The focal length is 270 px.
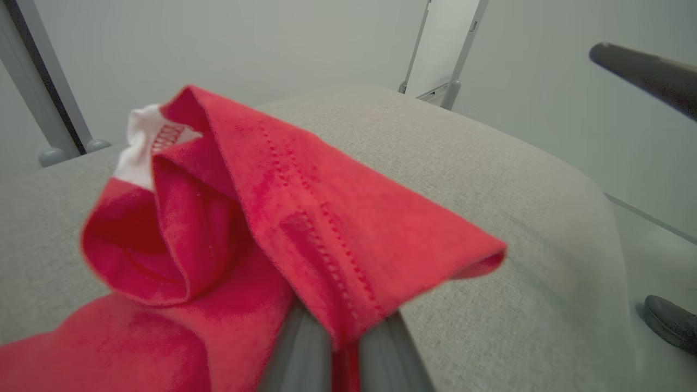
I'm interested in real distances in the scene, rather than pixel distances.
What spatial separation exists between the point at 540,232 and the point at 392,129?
225 millimetres

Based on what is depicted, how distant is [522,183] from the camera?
33.7cm

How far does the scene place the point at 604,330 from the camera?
8.12 inches

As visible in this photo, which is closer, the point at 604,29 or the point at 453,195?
the point at 453,195

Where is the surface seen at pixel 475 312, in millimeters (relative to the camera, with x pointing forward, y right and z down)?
(189, 90, 74)

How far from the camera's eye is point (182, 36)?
49.3 centimetres

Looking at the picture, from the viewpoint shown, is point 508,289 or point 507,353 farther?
point 508,289

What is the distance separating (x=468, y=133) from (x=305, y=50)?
0.545m

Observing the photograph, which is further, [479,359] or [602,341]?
[602,341]

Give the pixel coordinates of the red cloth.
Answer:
(283, 218)

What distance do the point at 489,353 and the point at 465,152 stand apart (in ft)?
0.919

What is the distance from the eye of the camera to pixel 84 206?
0.178 m

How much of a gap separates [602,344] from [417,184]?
0.662ft

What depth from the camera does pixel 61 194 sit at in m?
0.184

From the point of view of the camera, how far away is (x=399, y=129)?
39.1 cm

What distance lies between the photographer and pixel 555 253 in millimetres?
258

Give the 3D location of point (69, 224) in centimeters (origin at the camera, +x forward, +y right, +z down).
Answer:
(16.5, -18.2, 0.9)

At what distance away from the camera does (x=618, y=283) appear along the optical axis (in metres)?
0.241
